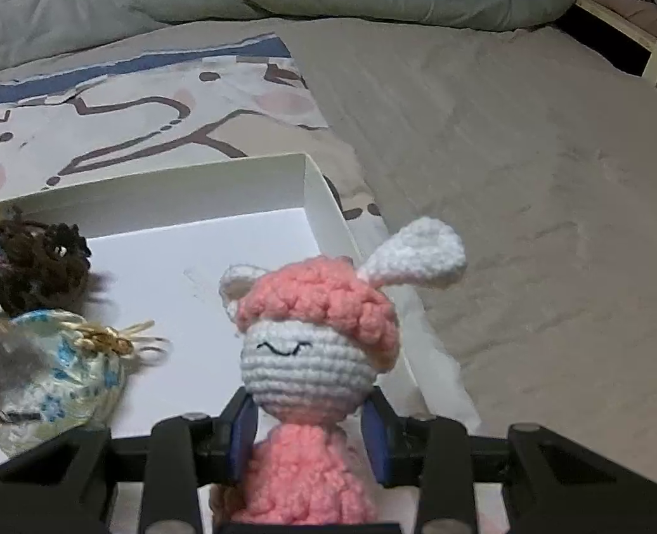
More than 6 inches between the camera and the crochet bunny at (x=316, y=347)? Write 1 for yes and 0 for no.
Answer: 0
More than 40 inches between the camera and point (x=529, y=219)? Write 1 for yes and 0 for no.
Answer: 0
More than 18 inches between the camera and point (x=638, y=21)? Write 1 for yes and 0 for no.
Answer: 1
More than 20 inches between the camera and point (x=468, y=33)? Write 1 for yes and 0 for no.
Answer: 1
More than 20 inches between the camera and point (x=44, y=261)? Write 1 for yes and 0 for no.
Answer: 0
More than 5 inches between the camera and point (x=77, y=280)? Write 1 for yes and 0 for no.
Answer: 1
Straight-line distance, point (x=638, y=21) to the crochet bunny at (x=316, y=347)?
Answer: Looks like 40.6 inches.
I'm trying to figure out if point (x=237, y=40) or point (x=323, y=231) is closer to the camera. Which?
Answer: Point (x=323, y=231) is closer to the camera.
